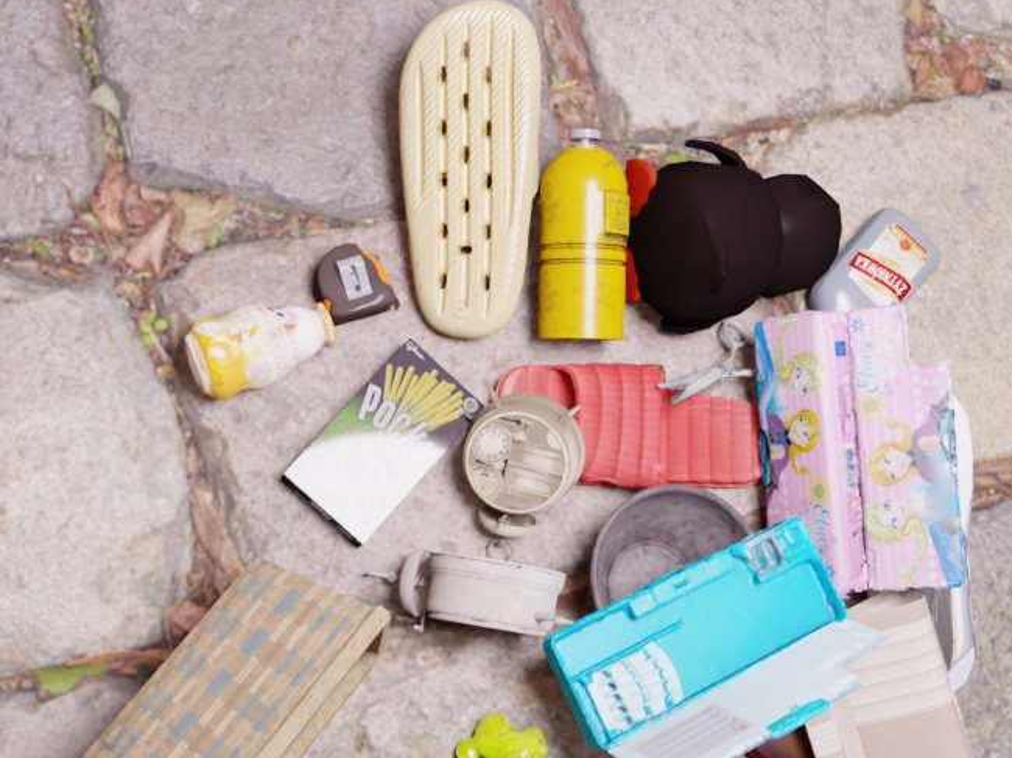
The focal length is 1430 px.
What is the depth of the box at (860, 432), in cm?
112.8
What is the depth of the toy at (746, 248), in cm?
116.3
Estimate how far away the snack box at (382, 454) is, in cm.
110.4
